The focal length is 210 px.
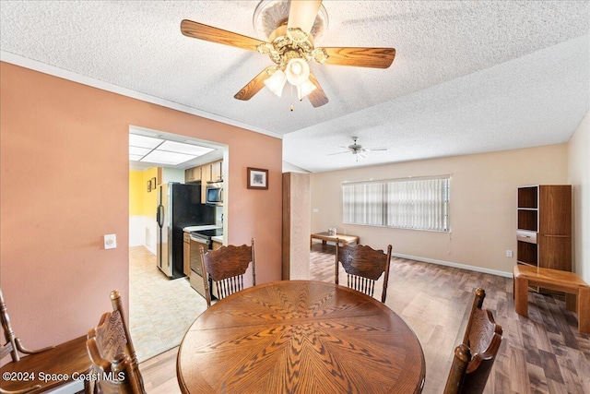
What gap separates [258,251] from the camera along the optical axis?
9.20ft

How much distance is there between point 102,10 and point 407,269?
5.30 m

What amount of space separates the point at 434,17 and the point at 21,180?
2.73 m

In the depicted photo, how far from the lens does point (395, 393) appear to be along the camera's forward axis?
0.71m

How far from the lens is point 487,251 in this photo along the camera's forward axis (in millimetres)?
4156

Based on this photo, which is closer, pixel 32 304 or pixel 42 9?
pixel 42 9

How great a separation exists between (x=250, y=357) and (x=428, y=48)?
1973 mm

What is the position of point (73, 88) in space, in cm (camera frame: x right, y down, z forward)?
(-169, -83, 161)

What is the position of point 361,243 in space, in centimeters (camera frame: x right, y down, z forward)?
(190, 131, 600)

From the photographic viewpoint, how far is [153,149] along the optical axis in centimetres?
326

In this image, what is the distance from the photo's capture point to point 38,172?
1.48 metres

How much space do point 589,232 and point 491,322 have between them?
9.96ft

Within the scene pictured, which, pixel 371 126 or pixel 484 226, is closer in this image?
pixel 371 126

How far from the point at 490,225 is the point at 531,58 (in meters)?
3.49

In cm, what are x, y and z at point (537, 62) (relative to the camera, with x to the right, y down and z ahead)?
(202, -112, 175)

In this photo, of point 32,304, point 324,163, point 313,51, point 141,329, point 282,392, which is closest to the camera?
point 282,392

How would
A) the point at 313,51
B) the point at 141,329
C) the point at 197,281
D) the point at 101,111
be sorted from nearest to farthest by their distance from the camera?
the point at 313,51, the point at 101,111, the point at 141,329, the point at 197,281

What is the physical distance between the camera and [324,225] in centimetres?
691

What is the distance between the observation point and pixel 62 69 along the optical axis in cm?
155

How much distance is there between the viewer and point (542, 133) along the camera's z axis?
3141 mm

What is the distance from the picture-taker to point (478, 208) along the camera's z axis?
4.25 metres

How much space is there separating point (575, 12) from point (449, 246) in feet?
14.8

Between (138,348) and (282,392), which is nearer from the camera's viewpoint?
(282,392)
